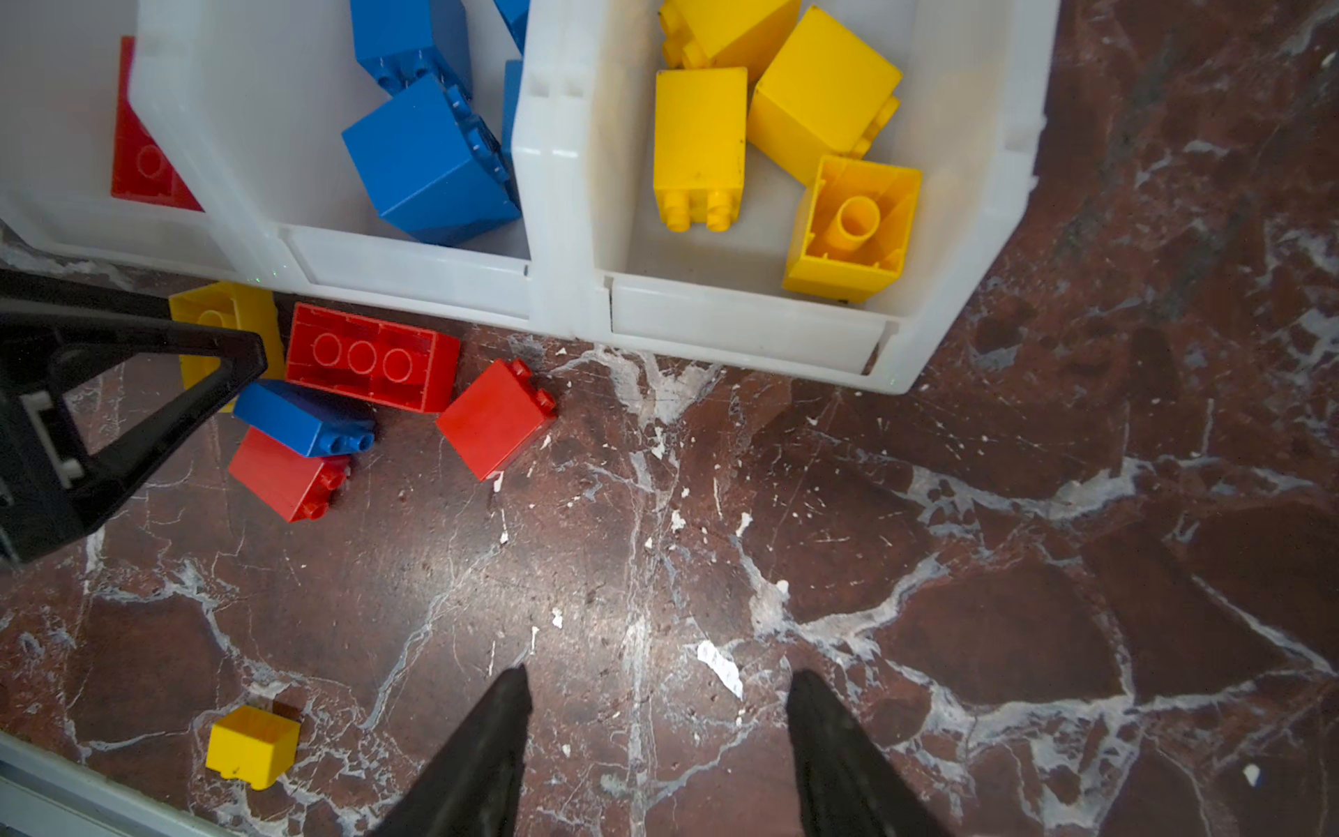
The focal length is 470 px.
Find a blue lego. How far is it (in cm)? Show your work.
Pixel: (318, 423)
Edges: (297, 452), (313, 390)
Size in the image = √((313 - 297)² + (452 - 390)²) = 64 px
Actual size ≈ 2.7 cm
Distance from the camera = focal length · actual size / size in the image = 470 · 2.7 / 64 = 19.8 cm
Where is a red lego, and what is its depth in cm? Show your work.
Pixel: (379, 361)
Edges: (289, 343), (454, 377)
Size in the image = √((454 - 289)² + (377 - 343)²) = 168 px
Actual size ≈ 6.9 cm
Distance from the camera = focal length · actual size / size in the image = 470 · 6.9 / 168 = 19.3 cm
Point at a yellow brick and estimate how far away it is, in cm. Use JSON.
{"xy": [825, 102], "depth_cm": 16.0}
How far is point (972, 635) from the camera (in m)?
0.190
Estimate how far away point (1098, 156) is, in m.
0.183
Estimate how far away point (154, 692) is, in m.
0.235
